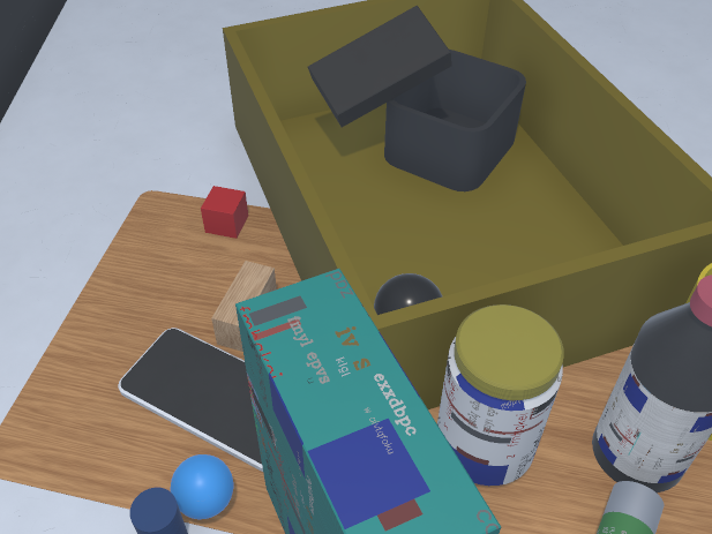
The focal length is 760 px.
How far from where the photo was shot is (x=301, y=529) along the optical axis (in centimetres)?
43.0

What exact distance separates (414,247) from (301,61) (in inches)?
9.48

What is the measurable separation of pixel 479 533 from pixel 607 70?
28.62 inches

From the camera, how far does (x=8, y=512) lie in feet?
1.729

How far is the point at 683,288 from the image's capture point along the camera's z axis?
1.948 feet

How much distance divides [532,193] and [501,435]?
1.079ft

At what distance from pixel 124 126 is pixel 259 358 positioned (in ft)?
1.772

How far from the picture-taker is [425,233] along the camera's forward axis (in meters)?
0.714

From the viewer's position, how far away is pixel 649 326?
1.575 ft

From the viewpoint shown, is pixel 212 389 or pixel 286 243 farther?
pixel 286 243

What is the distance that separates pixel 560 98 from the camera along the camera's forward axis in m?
0.740

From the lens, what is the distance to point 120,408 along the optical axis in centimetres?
58.5

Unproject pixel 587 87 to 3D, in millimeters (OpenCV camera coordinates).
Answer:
(209, -162, 693)

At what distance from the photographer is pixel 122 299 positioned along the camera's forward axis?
0.660 meters

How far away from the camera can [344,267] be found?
1.723 feet

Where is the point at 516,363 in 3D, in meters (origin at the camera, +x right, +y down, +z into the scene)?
(0.097, 0.059, 0.467)

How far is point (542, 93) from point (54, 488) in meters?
0.570

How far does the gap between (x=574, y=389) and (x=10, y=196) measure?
1.846 ft

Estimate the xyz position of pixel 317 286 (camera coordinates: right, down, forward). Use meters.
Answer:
(-0.020, 0.010, 0.398)
